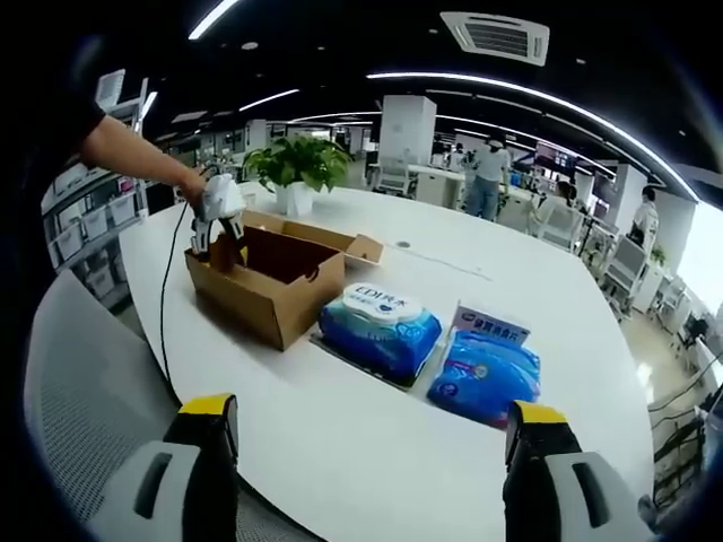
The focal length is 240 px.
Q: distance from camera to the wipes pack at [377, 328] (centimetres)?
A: 27.5
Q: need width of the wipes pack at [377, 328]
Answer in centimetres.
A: 13.9
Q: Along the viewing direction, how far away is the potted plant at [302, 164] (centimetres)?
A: 68.9
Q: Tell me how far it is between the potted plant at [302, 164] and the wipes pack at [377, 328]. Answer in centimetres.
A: 66.8
